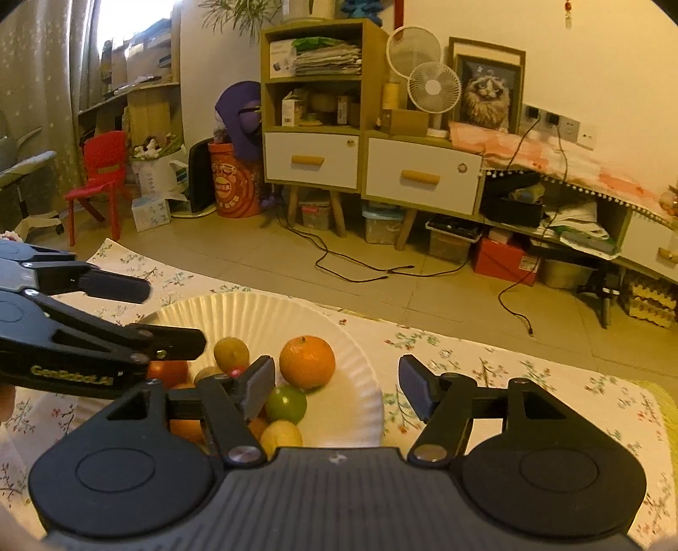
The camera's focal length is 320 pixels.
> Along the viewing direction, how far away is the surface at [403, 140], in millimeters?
Approx. 861 mm
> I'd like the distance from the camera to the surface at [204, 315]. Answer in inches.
Approx. 9.6 in
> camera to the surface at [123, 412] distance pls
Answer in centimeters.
Approx. 6.1 cm
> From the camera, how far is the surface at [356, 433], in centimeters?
Approx. 16.5 cm
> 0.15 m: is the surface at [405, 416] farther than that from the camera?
Yes
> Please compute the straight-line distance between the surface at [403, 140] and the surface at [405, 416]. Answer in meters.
Approx. 0.857 m
